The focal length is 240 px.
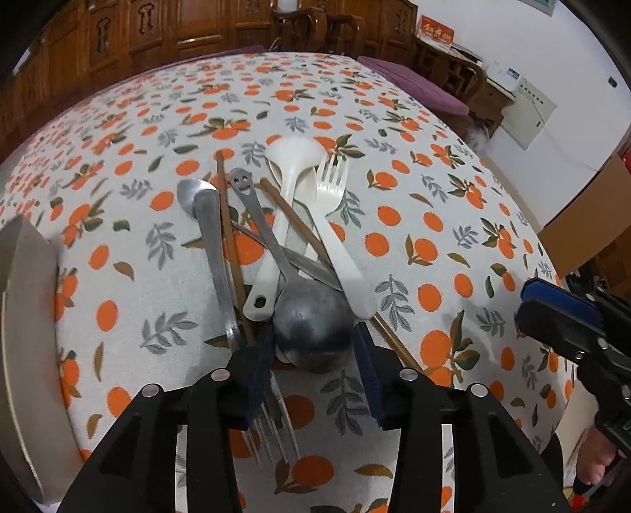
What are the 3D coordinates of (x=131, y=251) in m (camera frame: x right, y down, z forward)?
(-0.128, -0.012, 0.134)

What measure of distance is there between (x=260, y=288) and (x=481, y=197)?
0.267 metres

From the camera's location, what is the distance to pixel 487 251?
0.626ft

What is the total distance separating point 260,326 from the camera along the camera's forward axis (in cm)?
12.6

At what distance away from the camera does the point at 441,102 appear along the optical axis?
2.258 feet

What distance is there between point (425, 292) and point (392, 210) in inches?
2.86

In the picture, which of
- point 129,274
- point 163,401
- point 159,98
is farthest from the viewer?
point 159,98

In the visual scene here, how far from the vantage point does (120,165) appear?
0.169 meters

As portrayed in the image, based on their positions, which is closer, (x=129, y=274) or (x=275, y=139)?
(x=129, y=274)

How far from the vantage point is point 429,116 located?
320mm

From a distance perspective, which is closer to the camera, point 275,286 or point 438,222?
point 275,286

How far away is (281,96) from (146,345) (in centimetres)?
31.4

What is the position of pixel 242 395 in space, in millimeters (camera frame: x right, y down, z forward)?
(-24, 41, 69)

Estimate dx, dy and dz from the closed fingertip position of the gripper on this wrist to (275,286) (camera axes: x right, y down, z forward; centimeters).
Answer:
(-2.2, -2.4, 0.6)

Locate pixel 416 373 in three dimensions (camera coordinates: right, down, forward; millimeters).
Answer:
(36, 37, 75)

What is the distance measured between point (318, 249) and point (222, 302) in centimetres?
6.5

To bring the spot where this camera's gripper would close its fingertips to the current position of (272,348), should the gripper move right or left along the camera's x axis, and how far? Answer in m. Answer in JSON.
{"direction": "left", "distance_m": 0.019}

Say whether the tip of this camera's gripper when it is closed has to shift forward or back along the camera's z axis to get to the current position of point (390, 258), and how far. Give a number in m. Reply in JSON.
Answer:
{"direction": "forward", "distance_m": 0.035}

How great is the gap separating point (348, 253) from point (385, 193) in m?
0.075

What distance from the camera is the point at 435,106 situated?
691 millimetres

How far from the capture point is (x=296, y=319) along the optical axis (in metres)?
0.109

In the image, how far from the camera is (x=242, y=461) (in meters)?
0.093

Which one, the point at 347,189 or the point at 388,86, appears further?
the point at 388,86

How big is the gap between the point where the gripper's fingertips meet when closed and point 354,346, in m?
0.030

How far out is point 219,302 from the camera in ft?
0.414

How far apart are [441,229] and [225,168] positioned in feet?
0.631

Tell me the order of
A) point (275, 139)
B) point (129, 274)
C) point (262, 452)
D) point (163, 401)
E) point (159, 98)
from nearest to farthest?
point (163, 401) → point (262, 452) → point (129, 274) → point (275, 139) → point (159, 98)
